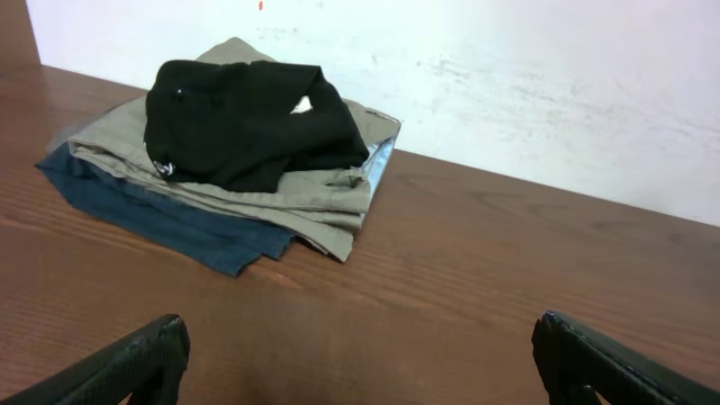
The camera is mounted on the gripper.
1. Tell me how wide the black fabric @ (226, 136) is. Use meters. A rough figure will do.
I'd estimate 0.20 m.
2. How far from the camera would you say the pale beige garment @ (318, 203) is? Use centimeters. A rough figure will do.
Estimated at 33 cm.
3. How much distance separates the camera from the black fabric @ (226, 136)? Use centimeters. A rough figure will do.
About 33 cm from the camera.
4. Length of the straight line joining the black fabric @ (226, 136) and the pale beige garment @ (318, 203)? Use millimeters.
Roughly 104 mm.
